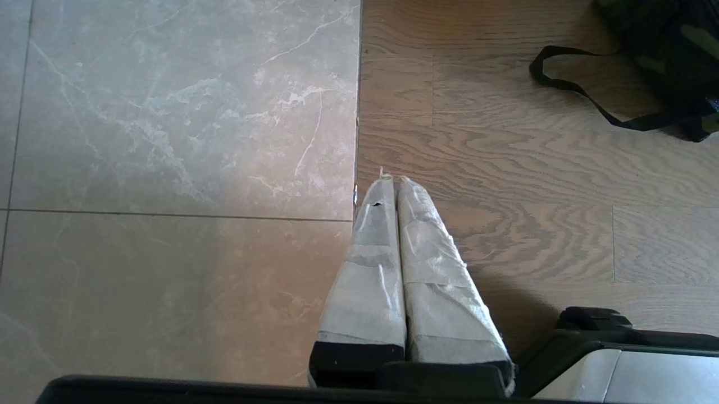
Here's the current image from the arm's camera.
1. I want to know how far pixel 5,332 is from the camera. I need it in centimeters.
61.4 cm
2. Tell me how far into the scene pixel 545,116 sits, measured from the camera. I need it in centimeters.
62.5 cm
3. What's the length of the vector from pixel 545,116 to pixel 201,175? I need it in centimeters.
60.2 cm
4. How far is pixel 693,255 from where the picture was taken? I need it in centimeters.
60.0 cm
